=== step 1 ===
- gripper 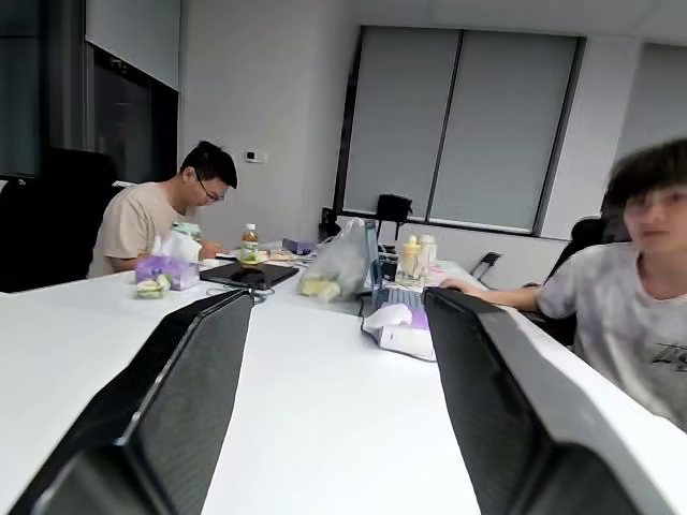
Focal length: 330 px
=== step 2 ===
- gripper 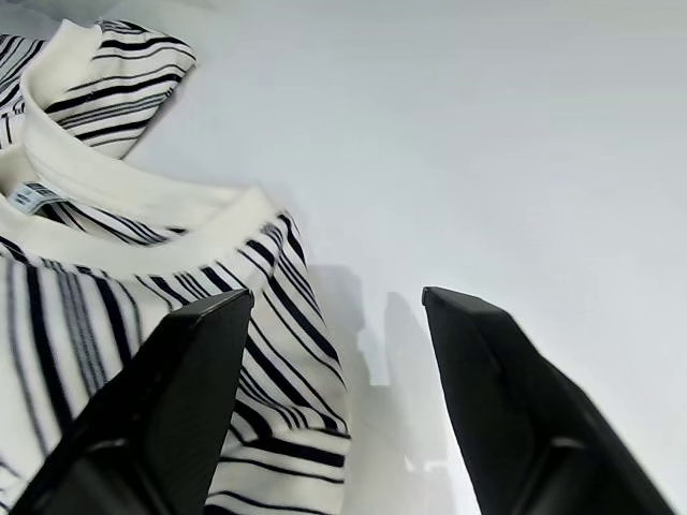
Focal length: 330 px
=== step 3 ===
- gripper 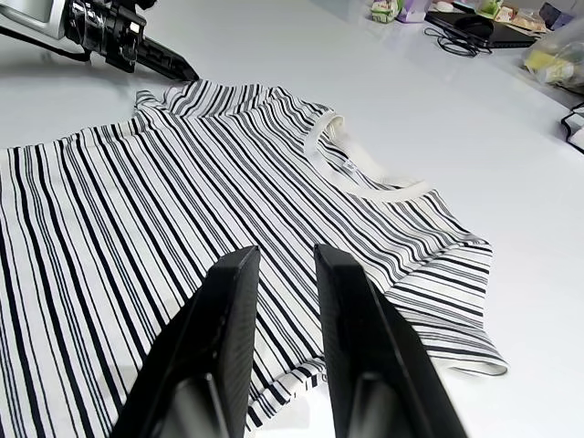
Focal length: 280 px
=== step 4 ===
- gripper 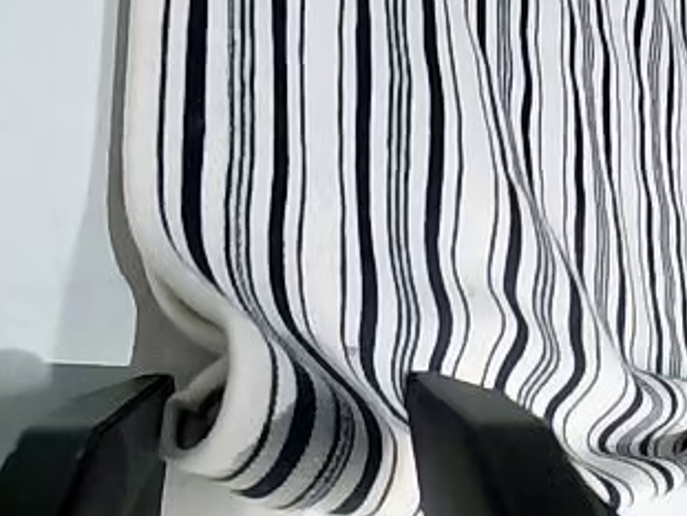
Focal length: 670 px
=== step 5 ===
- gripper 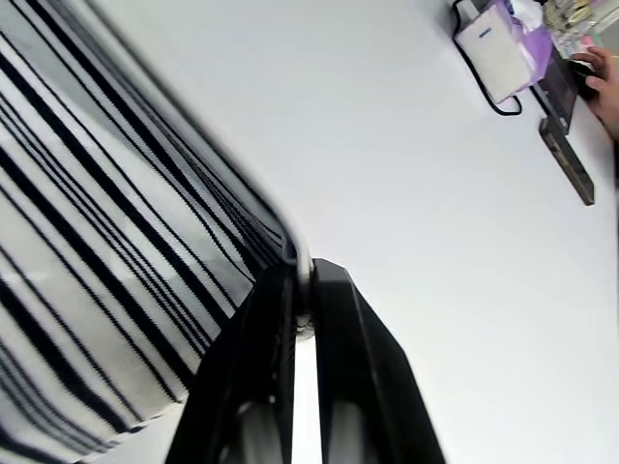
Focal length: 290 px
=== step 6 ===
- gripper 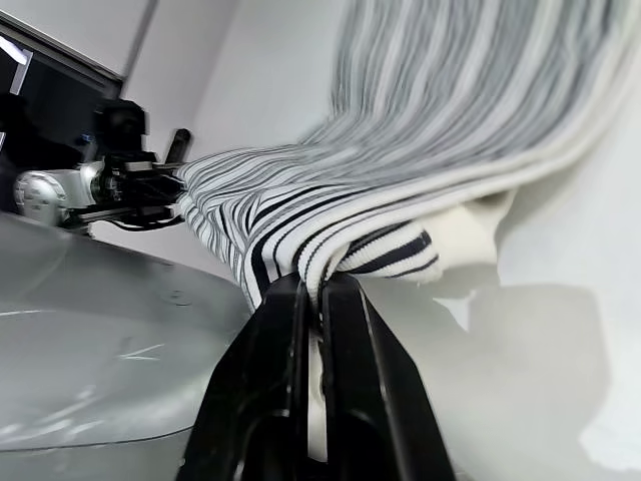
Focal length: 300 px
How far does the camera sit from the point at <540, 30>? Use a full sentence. The distance between the lens and the point at <540, 30> is 147 millimetres.
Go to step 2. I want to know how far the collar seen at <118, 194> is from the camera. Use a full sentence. Relative to the camera, the collar seen at <118, 194> sits at a depth of 184 millimetres.
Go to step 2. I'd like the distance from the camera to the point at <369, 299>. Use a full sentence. The distance between the camera and the point at <369, 299> comes out to 150 millimetres.
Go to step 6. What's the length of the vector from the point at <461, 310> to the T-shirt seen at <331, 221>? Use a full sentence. The Euclidean distance from the point at <461, 310> to the T-shirt seen at <331, 221> measures 104 millimetres.
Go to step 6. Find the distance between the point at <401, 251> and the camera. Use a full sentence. The point at <401, 251> sits 96 millimetres from the camera.
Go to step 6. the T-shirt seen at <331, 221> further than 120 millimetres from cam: no
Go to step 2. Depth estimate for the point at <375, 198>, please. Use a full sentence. Judging by eye, the point at <375, 198> is 171 millimetres from the camera.
